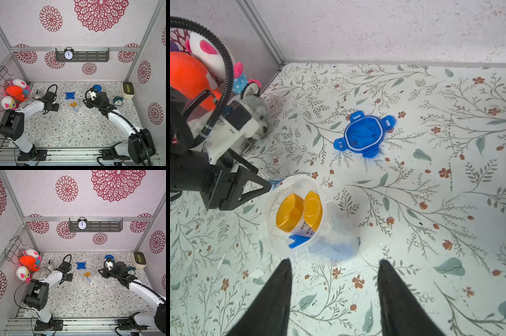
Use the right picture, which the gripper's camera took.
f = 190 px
Q1. To grab the loose blue four-tab lid @ x=364, y=135, do I steer left or right?
A1. Right

Q2. Estimate how much forward motion is left before the fingertips come level with the loose blue four-tab lid @ x=364, y=135. Report lengths in millimetres. Roughly is fine.
A2. 316 mm

